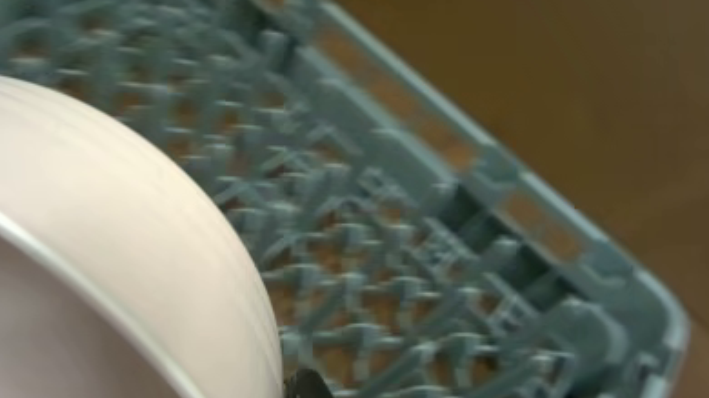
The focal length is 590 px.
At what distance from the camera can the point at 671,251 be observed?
21.62 inches

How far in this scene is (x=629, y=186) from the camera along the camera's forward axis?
0.540 metres

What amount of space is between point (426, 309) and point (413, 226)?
0.216ft

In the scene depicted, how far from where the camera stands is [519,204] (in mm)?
425

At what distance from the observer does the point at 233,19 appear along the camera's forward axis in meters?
0.473

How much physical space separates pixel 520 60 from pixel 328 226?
24.5cm

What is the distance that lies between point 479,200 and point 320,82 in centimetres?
14.8

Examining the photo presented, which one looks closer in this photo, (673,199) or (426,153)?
(426,153)

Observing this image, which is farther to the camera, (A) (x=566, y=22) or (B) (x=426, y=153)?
(A) (x=566, y=22)

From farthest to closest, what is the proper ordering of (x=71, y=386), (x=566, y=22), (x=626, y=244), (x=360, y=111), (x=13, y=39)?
(x=626, y=244), (x=566, y=22), (x=360, y=111), (x=13, y=39), (x=71, y=386)

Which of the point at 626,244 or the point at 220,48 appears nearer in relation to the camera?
the point at 220,48

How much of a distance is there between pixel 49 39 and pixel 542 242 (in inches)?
14.74

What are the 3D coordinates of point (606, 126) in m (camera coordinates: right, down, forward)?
(0.210, -0.062, 0.526)

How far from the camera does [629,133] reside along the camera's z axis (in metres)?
0.519

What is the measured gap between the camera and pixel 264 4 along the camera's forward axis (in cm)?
45.9

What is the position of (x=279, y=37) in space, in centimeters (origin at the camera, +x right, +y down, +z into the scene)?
(-6.0, -12.8, 46.0)

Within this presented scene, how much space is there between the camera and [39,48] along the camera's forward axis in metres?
0.382

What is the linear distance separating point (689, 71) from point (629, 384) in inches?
9.68

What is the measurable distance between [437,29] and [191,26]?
233 millimetres

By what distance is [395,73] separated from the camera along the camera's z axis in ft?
1.407

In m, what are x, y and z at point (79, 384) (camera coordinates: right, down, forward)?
(-0.054, 0.037, 0.111)

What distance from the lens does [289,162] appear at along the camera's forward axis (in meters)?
0.443

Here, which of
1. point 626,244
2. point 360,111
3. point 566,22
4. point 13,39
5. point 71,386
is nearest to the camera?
point 71,386
